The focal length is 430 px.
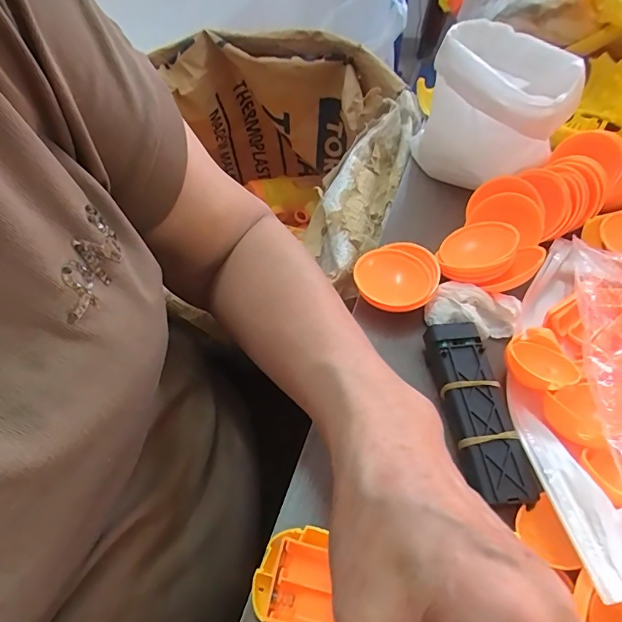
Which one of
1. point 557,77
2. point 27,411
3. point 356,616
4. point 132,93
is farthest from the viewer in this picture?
point 557,77

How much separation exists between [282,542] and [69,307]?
0.468 feet

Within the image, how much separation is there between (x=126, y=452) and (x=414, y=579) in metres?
0.140

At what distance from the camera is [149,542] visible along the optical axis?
0.728 feet

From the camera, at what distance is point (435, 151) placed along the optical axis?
39.7 cm

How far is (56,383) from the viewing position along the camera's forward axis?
0.159 meters

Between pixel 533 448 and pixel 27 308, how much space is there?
0.819 feet

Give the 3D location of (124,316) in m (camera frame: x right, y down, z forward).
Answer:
(-0.080, 0.003, 0.187)

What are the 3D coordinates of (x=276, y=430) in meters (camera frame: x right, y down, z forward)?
(-0.032, 0.111, 0.404)

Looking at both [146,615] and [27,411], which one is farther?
[146,615]

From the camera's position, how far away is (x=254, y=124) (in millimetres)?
691

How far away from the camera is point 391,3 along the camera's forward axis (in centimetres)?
131.8

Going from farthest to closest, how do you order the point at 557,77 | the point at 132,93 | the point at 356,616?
1. the point at 557,77
2. the point at 132,93
3. the point at 356,616

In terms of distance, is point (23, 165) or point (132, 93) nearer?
point (23, 165)

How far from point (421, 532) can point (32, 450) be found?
0.428ft

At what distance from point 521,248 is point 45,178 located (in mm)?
307

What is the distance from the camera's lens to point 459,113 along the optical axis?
0.364 m

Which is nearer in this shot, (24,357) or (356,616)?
(356,616)

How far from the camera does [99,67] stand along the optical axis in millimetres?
191

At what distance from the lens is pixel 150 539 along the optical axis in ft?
0.729

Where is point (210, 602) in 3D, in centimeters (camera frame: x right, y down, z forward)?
(-5.6, 16.2, 24.2)

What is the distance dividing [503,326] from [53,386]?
0.273 m

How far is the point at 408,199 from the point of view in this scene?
16.82 inches
